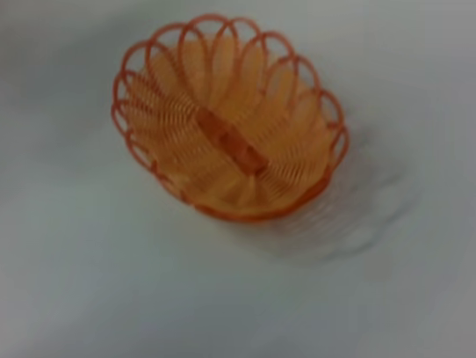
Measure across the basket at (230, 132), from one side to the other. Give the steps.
Physical size ≈ 16.9 cm
Edges: (161, 184), (294, 51)
Size in pixels = √((294 - 161)² + (184 - 51)²) = 188 px
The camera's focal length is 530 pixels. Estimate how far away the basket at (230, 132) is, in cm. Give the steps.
Distance = focal length · physical size / size in pixels = 530 · 16.9 / 188 = 47.6 cm
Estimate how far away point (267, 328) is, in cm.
36.7
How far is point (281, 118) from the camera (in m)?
0.44
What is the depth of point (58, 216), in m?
0.44
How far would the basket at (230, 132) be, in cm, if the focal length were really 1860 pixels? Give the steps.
Distance = focal length · physical size / size in pixels = 1860 · 16.9 / 188 = 167.2 cm
